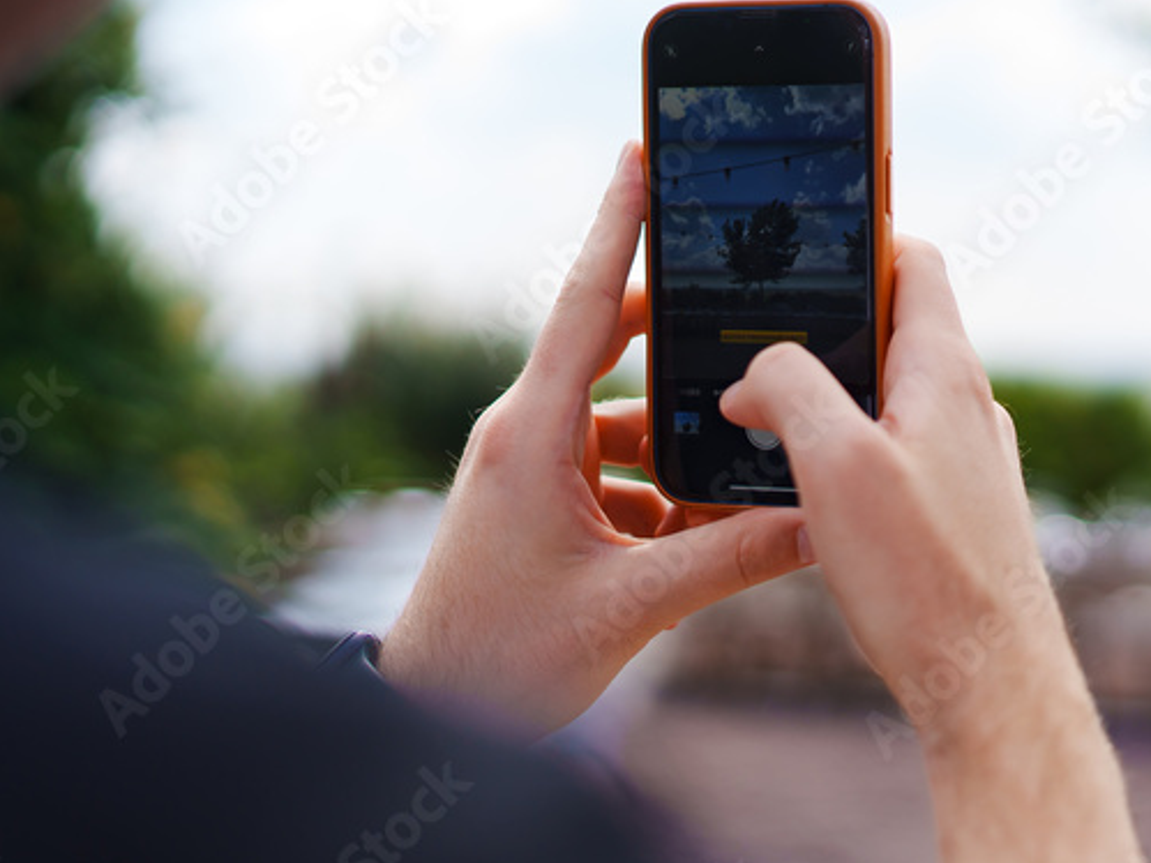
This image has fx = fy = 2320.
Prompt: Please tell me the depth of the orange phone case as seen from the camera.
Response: Approximately 0.656 metres.

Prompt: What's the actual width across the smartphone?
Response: Approximately 0.068 metres.

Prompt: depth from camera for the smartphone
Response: Approximately 0.662 metres.

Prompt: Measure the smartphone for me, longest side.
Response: Approximately 0.144 metres.

